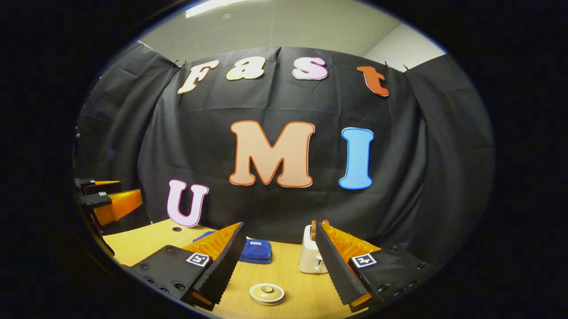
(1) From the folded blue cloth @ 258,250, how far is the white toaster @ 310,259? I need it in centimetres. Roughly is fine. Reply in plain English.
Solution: That's roughly 25 cm.
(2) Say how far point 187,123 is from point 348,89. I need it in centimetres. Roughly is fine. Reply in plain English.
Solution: About 103 cm, straight-line.
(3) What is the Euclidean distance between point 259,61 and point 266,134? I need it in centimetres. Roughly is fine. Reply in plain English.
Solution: I get 75 cm.
